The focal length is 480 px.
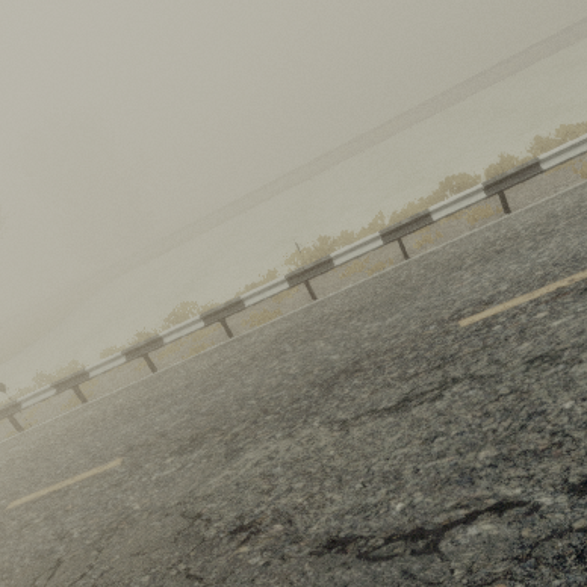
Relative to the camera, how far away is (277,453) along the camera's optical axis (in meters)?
5.41

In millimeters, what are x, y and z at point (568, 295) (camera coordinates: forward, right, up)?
(5729, 3069, -44)

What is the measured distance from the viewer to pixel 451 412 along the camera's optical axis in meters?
4.78

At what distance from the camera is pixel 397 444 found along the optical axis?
471 cm

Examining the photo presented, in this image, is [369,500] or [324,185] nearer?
[369,500]

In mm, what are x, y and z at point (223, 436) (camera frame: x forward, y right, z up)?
(6291, -953, -1910)

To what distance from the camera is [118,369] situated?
42.2 ft

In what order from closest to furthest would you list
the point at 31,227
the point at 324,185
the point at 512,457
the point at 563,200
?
the point at 512,457 → the point at 563,200 → the point at 324,185 → the point at 31,227

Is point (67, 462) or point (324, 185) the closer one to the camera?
point (67, 462)

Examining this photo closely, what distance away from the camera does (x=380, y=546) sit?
3.75 meters

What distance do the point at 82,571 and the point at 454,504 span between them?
13.2 feet

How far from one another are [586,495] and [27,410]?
1414 cm

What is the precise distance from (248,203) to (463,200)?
32067 mm

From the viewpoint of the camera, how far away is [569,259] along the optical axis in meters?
6.50

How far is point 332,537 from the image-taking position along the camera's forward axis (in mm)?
4025

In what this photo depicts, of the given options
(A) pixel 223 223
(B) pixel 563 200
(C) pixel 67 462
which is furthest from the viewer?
(A) pixel 223 223

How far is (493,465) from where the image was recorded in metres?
4.01

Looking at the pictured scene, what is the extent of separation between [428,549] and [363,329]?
4.06 metres

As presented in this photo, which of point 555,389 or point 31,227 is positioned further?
point 31,227

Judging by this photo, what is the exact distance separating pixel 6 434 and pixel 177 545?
926 centimetres

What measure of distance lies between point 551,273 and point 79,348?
19.9 meters

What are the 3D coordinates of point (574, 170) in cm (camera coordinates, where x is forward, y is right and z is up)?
(1040, 562, 246)
